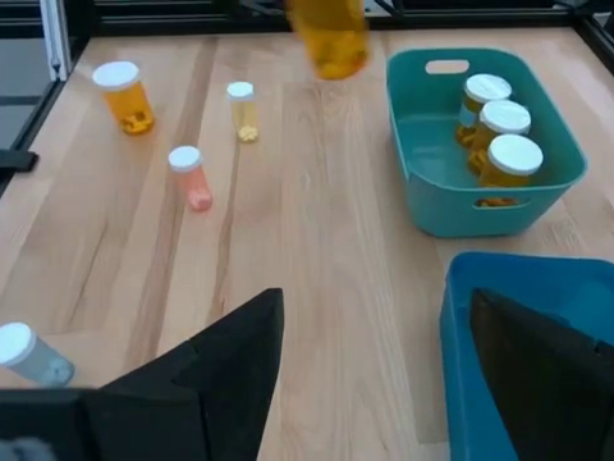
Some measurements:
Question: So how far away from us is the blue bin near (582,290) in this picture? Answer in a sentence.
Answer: That's 30.8 centimetres.

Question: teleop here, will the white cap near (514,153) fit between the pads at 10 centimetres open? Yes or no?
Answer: yes

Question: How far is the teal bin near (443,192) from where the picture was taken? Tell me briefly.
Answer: Somewhere near 32.2 centimetres.

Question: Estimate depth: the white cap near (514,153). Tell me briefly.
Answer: Looks like 35.2 centimetres.

